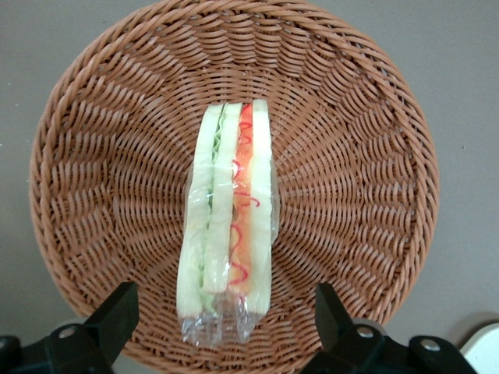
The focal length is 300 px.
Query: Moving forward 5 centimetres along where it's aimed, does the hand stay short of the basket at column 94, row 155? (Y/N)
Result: Y.
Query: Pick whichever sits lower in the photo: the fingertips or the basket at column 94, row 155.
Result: The fingertips.
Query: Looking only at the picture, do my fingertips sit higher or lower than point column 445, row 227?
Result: Lower.
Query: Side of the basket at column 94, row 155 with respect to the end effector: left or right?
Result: Left.
